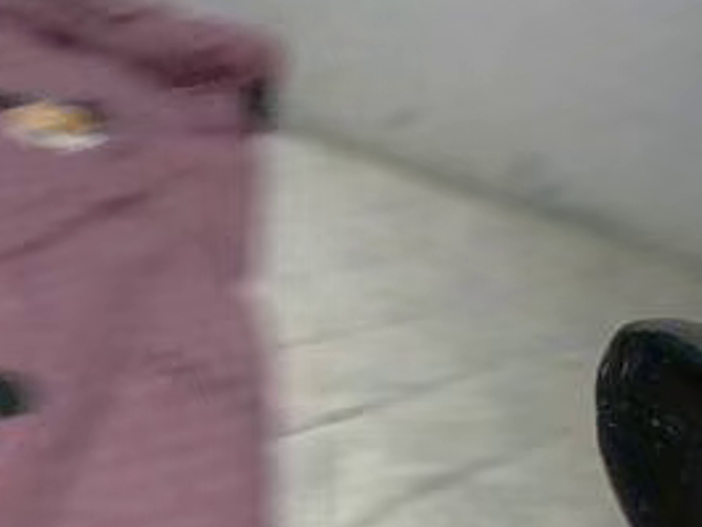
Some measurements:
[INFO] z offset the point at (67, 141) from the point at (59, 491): 0.418 metres
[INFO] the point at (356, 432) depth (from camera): 0.823 metres
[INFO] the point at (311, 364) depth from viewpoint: 0.886 metres
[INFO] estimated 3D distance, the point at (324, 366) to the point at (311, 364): 0.014 metres
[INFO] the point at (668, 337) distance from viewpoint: 0.092 metres
